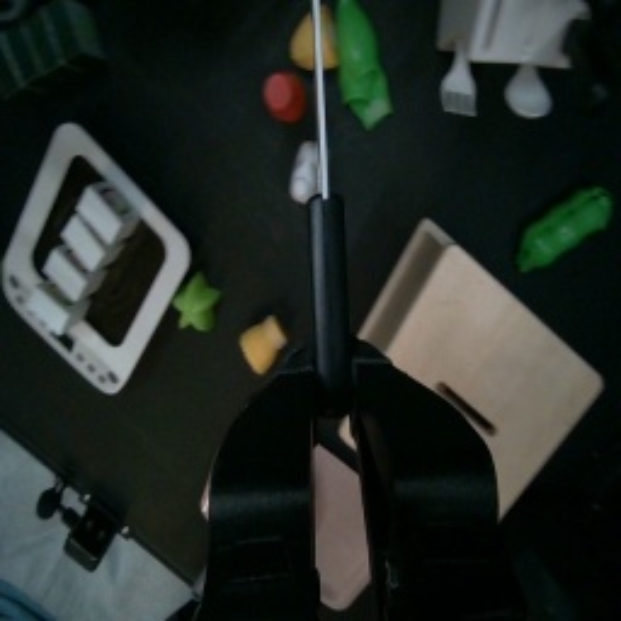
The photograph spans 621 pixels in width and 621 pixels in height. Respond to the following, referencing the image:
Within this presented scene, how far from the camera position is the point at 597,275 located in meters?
0.375

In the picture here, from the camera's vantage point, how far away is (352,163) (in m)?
0.371

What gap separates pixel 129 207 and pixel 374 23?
26.5 cm

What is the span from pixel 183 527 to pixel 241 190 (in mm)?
339

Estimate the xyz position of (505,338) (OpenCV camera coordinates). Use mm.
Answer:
(148, 15, 287)

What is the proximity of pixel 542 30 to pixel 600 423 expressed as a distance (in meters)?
0.333

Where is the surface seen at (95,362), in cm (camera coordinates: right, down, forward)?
(-23.9, 4.3, 42.2)

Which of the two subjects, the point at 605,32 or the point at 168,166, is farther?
the point at 168,166

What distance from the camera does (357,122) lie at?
362mm

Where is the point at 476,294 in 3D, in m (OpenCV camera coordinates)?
(0.124, -0.009, 0.281)

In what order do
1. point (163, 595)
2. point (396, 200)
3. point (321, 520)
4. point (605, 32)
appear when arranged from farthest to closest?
point (163, 595)
point (321, 520)
point (396, 200)
point (605, 32)

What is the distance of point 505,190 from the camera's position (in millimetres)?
364

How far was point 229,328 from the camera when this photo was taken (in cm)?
42.2

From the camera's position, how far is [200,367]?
0.437m

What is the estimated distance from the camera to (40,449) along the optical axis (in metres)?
0.486

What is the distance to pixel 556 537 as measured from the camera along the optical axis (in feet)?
1.355

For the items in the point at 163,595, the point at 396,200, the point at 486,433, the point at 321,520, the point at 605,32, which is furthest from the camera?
the point at 163,595

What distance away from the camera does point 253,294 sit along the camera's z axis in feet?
1.348

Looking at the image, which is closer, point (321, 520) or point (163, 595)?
point (321, 520)

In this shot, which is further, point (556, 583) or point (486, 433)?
point (556, 583)

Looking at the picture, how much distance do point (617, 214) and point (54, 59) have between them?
1.753ft

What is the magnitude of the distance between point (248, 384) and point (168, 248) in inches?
5.64

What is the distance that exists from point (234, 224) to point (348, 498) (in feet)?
0.869
